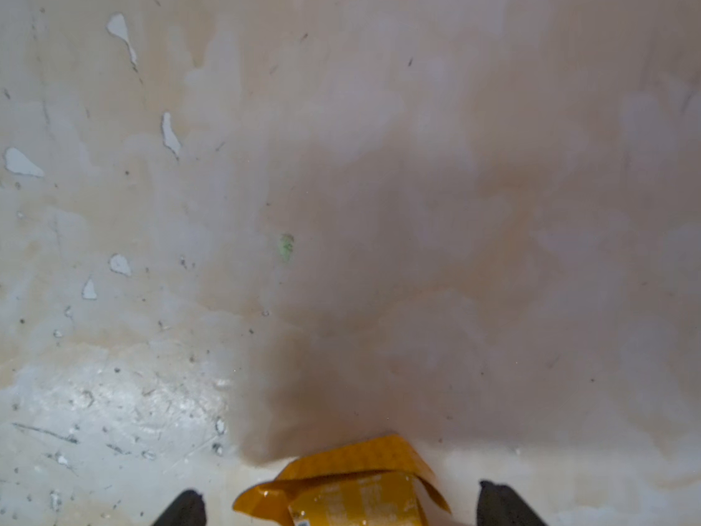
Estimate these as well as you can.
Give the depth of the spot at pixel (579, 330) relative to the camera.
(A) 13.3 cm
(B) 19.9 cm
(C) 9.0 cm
A
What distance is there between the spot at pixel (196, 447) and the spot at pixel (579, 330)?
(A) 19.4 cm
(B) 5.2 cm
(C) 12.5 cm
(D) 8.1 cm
C
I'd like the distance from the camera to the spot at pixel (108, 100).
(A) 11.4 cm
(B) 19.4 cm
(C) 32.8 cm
A
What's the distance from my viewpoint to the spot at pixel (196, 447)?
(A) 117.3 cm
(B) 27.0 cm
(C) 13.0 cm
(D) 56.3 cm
C
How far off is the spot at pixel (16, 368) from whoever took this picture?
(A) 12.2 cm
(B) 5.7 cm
A
